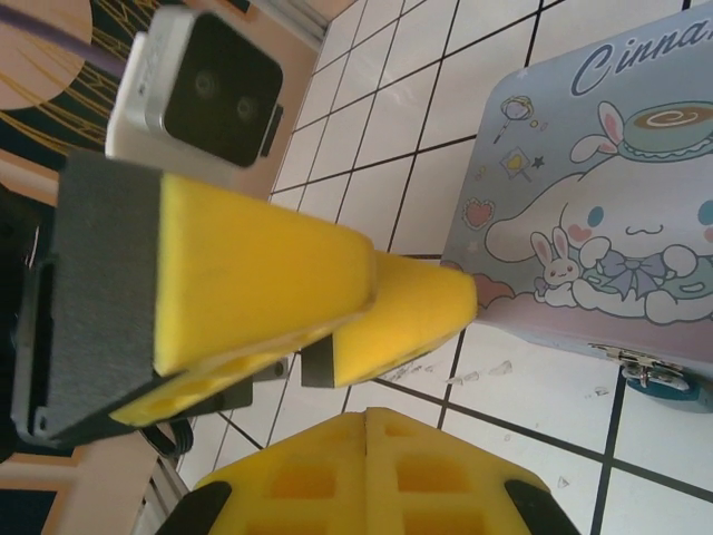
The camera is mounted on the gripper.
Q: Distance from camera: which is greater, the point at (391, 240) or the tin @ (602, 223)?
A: My answer is the point at (391, 240).
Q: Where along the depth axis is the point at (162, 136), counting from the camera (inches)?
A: Its depth is about 5.6 in.
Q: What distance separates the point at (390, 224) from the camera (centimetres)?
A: Depth: 39.0 cm.
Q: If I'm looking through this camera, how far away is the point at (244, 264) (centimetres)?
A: About 7.4 cm from the camera.
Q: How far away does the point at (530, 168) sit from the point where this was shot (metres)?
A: Maybe 0.194 m.
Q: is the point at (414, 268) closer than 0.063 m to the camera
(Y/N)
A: N
